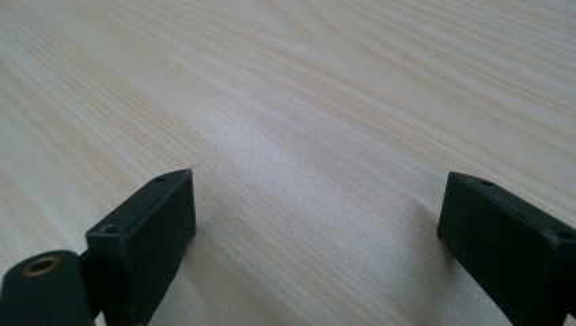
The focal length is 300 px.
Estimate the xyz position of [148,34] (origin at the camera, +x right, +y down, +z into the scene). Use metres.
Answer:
(-0.071, -0.067, 0.151)

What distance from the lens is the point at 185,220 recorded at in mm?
85

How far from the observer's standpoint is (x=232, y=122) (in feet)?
0.408

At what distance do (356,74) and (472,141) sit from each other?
5.7 cm

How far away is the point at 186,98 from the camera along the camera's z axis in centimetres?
13.1

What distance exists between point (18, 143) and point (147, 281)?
10.4 centimetres

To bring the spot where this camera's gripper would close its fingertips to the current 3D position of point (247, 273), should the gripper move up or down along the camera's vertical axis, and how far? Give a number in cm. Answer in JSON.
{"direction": "down", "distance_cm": 2.8}

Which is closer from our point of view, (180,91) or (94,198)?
(94,198)

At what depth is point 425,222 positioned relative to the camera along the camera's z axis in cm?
10.3

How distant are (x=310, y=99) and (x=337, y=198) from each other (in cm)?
4.7

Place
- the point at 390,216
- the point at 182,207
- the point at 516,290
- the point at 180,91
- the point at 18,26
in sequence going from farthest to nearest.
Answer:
the point at 18,26 > the point at 180,91 > the point at 390,216 > the point at 182,207 > the point at 516,290

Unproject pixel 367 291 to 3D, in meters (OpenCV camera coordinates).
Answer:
(0.026, 0.040, 0.093)

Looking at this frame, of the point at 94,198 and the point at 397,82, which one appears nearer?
the point at 94,198

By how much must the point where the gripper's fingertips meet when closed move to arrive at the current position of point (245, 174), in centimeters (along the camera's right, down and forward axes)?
(-2.5, -0.4, 0.1)

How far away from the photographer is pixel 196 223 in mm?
104

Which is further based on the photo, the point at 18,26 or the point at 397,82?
the point at 18,26

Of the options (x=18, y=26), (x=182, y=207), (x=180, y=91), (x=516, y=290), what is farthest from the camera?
(x=18, y=26)

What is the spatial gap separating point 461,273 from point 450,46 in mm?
108

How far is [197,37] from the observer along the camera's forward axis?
0.490ft

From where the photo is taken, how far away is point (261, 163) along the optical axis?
11.5cm

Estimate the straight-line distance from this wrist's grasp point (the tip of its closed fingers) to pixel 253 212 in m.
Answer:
0.024

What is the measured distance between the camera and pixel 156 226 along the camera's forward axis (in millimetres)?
68

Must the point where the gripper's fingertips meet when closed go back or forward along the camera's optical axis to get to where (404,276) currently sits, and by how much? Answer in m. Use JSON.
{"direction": "back", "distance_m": 0.017}

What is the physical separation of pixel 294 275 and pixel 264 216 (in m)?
0.022

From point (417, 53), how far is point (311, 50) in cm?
5.1

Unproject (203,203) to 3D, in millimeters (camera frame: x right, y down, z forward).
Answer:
(-31, 14, 108)

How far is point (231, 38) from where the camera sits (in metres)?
0.149
